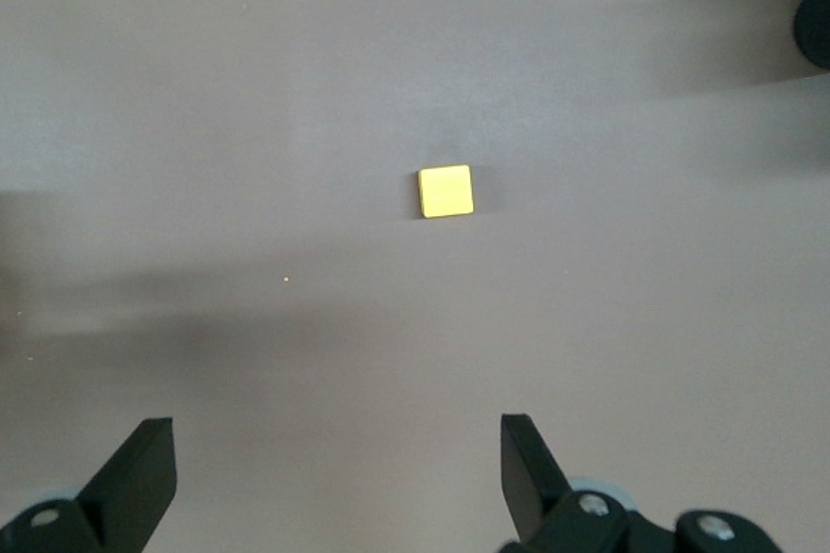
For a 12 cm opening, is the yellow block narrow enough? Yes.
